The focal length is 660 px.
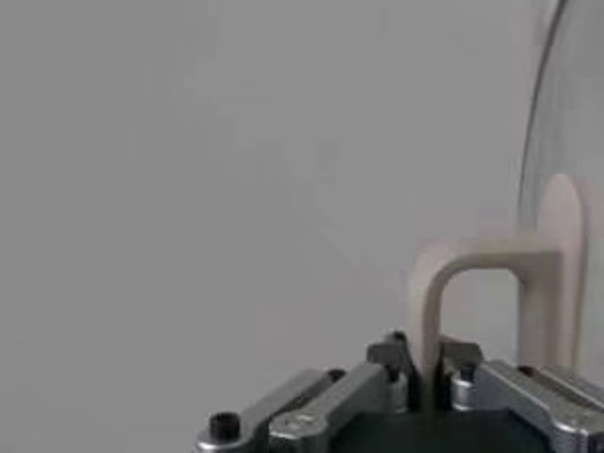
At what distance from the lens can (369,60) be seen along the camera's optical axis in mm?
512

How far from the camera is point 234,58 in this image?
0.517 meters

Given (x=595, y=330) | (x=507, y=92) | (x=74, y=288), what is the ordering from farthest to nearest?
(x=74, y=288) > (x=507, y=92) > (x=595, y=330)

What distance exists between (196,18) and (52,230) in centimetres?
20.1

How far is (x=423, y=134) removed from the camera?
1.705 ft

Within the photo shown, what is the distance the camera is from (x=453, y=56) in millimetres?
509

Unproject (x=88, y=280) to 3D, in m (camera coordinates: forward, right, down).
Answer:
(0.550, -0.168, 0.042)

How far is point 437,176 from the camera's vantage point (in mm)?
525

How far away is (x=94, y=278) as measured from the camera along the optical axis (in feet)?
1.804

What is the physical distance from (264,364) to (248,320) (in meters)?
0.039

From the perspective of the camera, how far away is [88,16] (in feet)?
1.696

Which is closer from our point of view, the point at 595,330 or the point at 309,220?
the point at 595,330

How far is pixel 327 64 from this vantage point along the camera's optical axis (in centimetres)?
51.4

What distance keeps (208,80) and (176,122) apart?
0.041 metres

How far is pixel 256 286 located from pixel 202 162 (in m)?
0.108

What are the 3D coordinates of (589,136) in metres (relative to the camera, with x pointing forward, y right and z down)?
(0.425, 0.196, -0.061)

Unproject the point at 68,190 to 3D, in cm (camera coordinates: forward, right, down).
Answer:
(53.9, -18.0, -2.9)

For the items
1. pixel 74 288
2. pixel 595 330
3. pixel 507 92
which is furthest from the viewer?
pixel 74 288

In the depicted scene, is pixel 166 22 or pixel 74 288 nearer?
pixel 166 22

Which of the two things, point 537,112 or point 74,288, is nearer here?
point 537,112

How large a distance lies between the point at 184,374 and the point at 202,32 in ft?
0.900

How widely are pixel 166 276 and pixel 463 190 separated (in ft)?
0.820

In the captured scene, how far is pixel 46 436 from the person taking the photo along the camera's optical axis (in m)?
0.573
